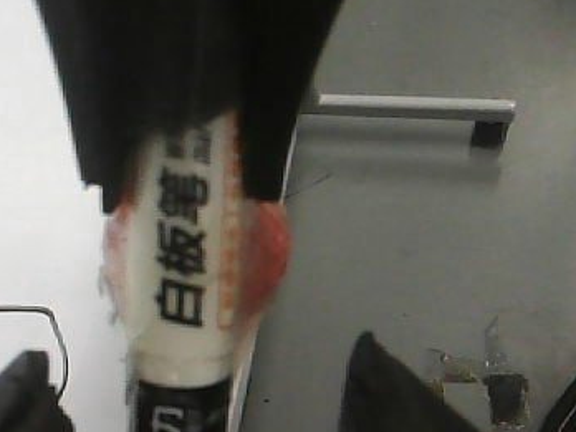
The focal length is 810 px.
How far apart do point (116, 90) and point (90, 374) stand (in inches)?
12.14

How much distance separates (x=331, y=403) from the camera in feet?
3.87

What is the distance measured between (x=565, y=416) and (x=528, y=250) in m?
0.29

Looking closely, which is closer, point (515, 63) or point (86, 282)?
point (86, 282)

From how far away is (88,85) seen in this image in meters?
0.10

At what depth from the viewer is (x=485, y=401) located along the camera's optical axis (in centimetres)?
114.9

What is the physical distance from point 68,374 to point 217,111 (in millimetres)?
304

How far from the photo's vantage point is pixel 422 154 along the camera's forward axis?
4.407 ft

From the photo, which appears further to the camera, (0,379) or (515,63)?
(515,63)

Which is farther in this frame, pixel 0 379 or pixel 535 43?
pixel 535 43

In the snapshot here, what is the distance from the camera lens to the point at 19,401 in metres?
0.10

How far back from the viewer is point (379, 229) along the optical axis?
1.30 m

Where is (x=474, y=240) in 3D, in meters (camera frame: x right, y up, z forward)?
(0.278, -0.038, 1.260)

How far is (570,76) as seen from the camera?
135.8 centimetres

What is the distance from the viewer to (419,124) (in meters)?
1.37

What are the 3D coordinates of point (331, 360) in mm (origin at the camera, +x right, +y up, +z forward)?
(64, -213, 1211)

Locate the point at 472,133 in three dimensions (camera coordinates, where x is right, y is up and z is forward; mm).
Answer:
(294, 133, 1343)

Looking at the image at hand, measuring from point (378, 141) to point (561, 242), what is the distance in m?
0.33

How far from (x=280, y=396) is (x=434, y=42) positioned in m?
0.67

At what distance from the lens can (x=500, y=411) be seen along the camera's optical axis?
1139mm

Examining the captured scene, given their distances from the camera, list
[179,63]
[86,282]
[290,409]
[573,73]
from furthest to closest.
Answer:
1. [573,73]
2. [290,409]
3. [86,282]
4. [179,63]

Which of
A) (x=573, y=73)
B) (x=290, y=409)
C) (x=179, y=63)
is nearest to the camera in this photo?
(x=179, y=63)

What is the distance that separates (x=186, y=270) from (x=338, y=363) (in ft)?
3.68
